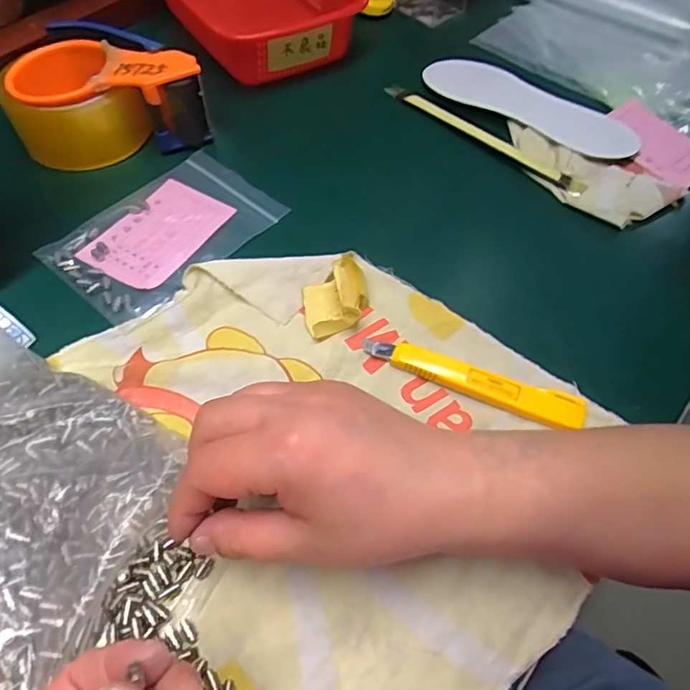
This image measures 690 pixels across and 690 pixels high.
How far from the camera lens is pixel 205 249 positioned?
0.38 m

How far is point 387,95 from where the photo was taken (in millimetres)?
505

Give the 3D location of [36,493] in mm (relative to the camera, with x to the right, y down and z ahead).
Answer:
(-148, 72, 256)

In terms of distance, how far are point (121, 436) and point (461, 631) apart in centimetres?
19.3

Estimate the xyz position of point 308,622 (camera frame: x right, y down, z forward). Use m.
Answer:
(-0.017, 0.127, 0.243)

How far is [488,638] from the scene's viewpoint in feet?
0.80

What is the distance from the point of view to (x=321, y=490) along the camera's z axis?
0.20m

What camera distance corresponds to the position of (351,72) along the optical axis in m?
0.52

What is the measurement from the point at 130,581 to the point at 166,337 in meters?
0.14

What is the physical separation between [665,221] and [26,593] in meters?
0.49

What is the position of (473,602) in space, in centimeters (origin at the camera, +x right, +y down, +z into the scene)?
(6.1, 12.2, 25.2)

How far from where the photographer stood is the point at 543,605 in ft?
0.83

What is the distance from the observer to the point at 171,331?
33.0 centimetres

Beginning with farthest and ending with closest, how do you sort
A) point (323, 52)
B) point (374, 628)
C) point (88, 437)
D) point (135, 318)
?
point (323, 52) → point (135, 318) → point (88, 437) → point (374, 628)

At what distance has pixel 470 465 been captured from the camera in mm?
220

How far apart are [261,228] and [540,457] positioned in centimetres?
25.6

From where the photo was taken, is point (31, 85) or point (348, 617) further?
point (31, 85)

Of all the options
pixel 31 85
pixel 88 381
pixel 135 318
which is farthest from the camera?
pixel 31 85

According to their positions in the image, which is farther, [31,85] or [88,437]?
[31,85]

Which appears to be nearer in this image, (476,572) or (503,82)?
(476,572)

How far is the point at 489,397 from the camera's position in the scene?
30.8 centimetres

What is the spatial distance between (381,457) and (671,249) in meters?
0.35

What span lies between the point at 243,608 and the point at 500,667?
119 mm
